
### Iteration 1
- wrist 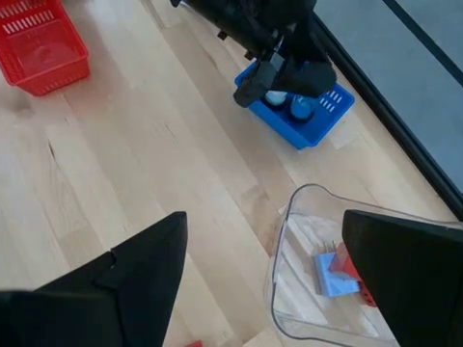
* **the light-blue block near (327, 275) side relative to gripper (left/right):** Right

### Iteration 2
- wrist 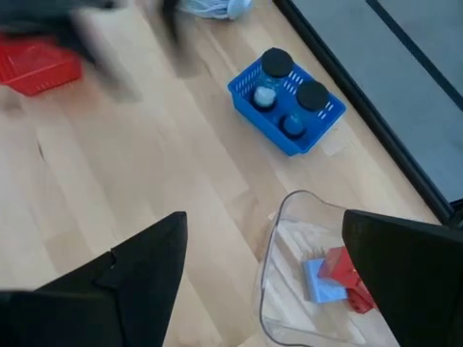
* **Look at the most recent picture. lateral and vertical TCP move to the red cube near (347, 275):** Right: 11.7 cm and down: 18.9 cm
